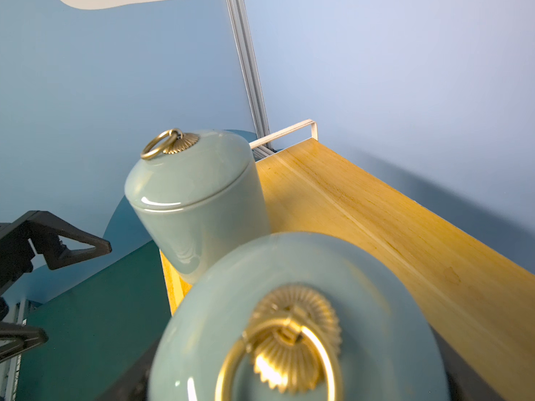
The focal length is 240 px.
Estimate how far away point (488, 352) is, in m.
0.114
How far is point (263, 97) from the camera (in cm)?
66.7
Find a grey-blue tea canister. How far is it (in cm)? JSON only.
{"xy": [297, 332], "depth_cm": 5.5}
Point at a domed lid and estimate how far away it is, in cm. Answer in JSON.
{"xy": [187, 168], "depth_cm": 12.9}
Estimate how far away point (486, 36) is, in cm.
25.0
